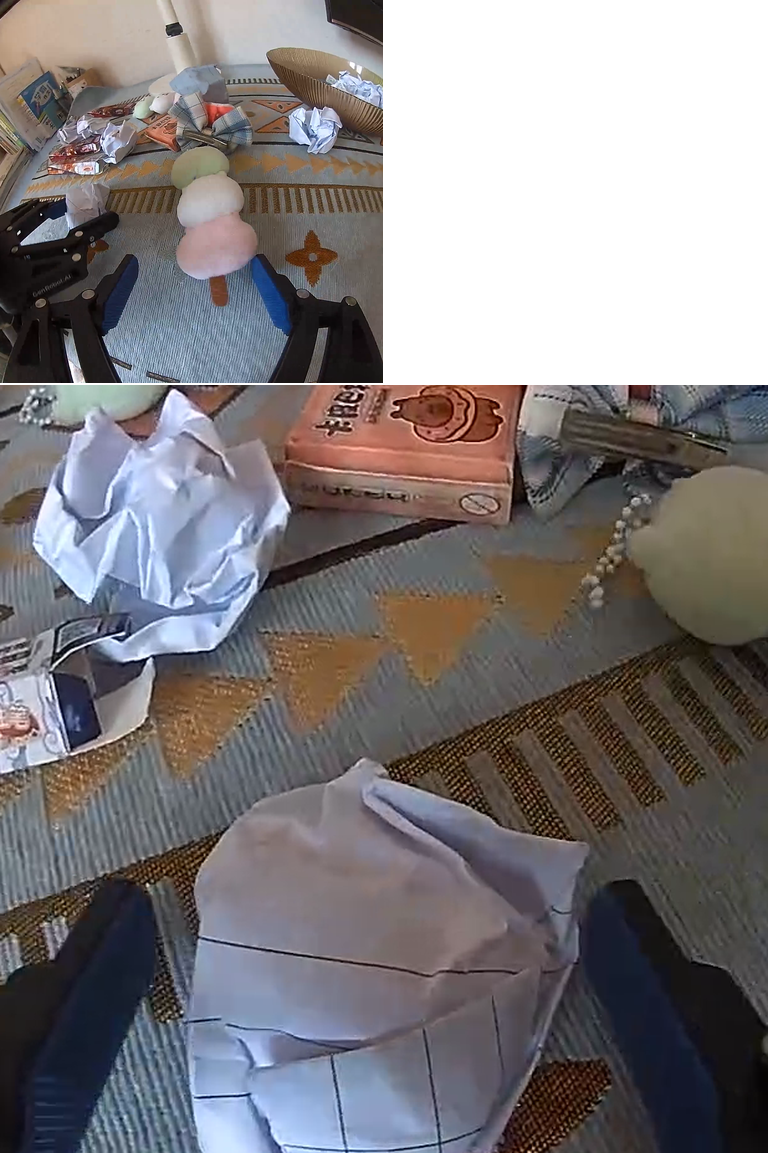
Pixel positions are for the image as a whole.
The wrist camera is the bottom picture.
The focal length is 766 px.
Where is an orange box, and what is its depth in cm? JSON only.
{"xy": [399, 442], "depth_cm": 17.4}
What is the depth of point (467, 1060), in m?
0.09
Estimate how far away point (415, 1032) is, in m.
0.09
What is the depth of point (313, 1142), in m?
0.09
